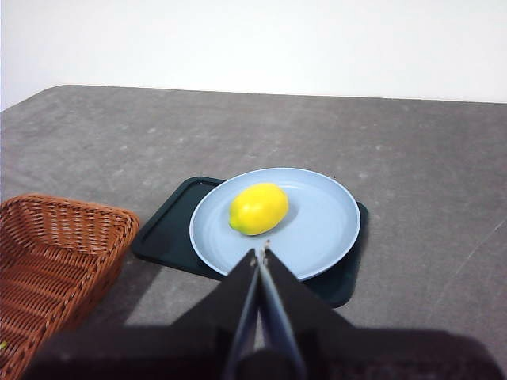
1. To move the lemon at x=259, y=209 onto the spot where the plate at x=321, y=229 is, which way and how far in camera left/right, up/down and forward/back? (in inches) Use signs: + is right and up and forward. Return JSON.
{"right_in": 2.9, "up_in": -1.0, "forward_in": 1.0}
2. Is the lemon narrow enough for the jaws at an opening of 1.1 in? Return JSON.
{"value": false}
